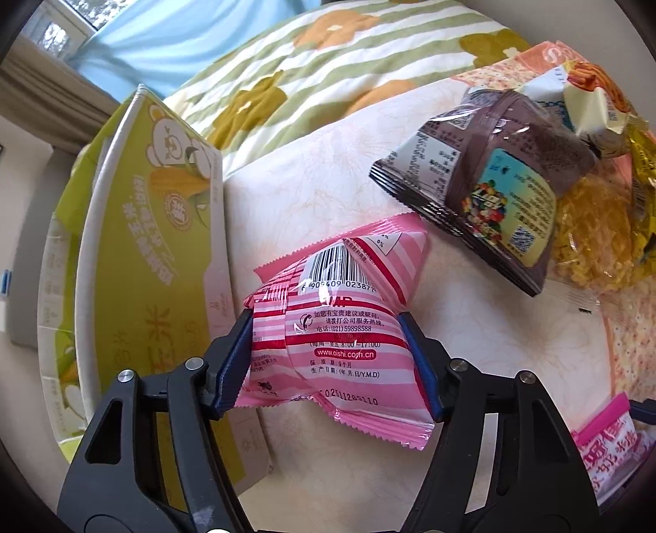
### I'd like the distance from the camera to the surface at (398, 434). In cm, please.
7.7 centimetres

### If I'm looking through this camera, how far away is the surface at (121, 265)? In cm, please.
9.3 centimetres

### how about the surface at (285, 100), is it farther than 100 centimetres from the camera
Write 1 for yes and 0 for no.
0

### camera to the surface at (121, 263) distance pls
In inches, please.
3.7 inches

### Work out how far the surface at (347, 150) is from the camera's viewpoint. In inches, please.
7.7 inches

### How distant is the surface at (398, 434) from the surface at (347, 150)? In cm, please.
19.4 centimetres

